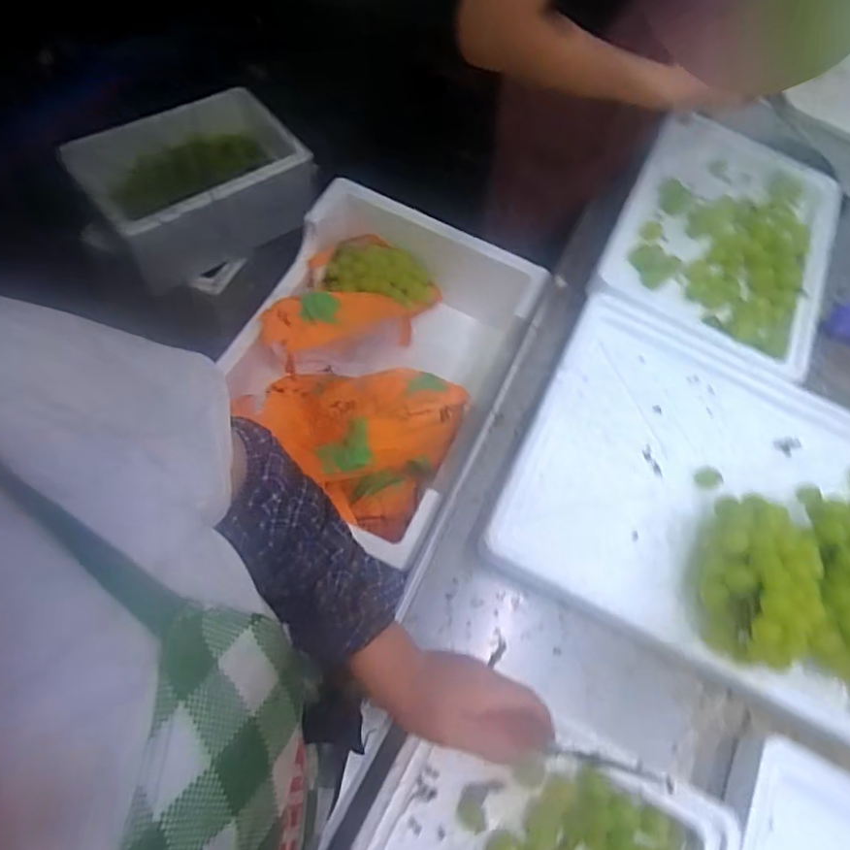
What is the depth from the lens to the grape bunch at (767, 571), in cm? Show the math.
Opposite edges: (757, 495), (757, 664)
Real size across the view ≈ 17.1 cm
Size in the image = 664 − 495 = 169 px
Focal length ≈ 590 px
Depth = focal length × real size ÷ size in the image = 590 × 17.1 ÷ 169 = 59.7 cm
